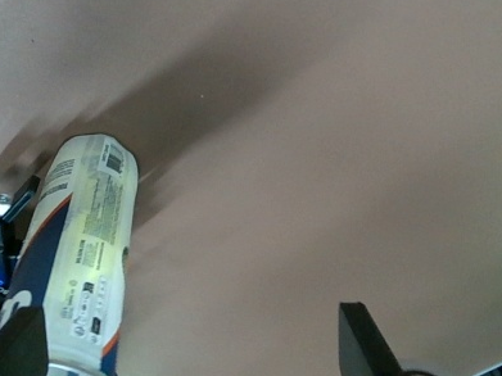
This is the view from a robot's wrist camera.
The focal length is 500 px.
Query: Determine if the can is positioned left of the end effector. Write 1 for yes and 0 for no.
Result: 1
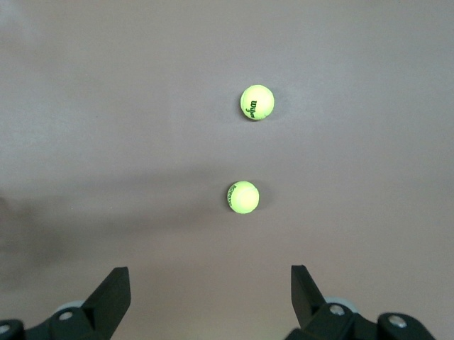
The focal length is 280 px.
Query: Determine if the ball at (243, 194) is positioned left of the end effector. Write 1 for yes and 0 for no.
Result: 0
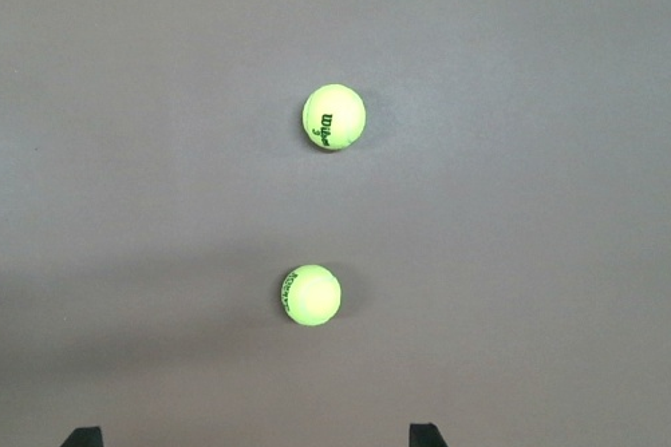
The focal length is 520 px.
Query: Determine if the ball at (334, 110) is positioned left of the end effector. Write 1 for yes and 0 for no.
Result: 0
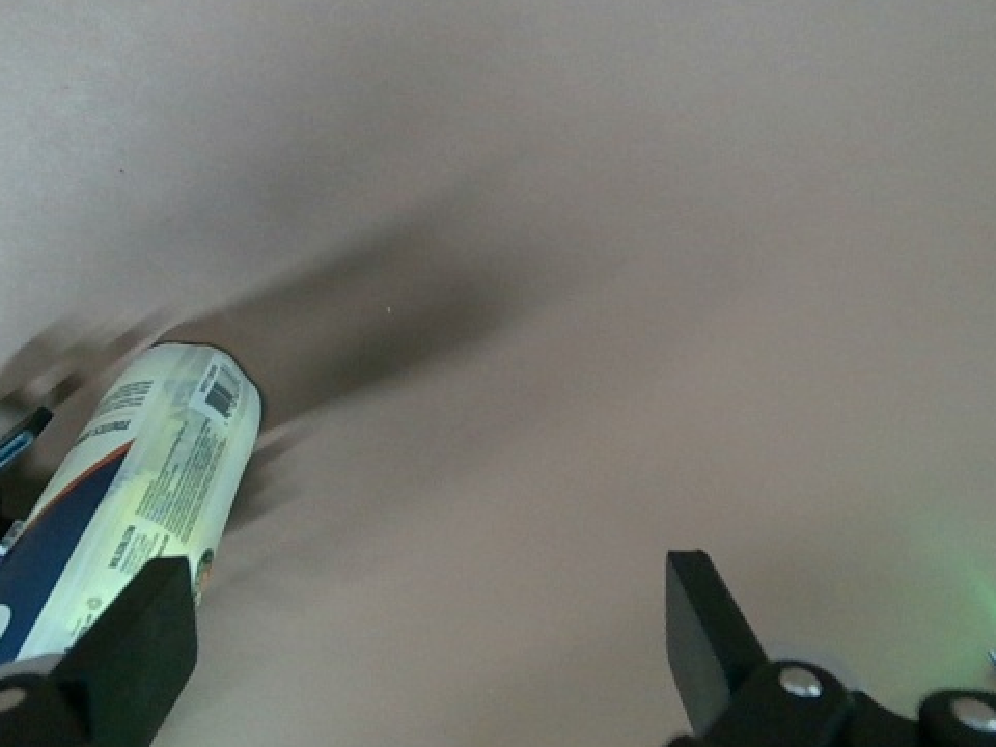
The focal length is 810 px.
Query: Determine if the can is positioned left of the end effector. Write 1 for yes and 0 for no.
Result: 1
